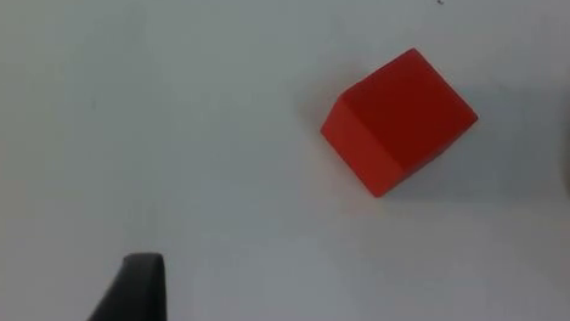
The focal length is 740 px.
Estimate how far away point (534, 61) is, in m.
0.43
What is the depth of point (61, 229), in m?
0.38
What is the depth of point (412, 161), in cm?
35.2
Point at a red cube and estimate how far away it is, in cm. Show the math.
Position in the image: (401, 116)
Edge pixels: (346, 161), (443, 79)
Apparent size = sqrt((443 - 346)^2 + (161 - 79)^2) = 127 px
Physical size ≈ 6.4 cm
Distance = focal length * physical size / apparent size = 740 * 6.4 / 127 = 37.3 cm
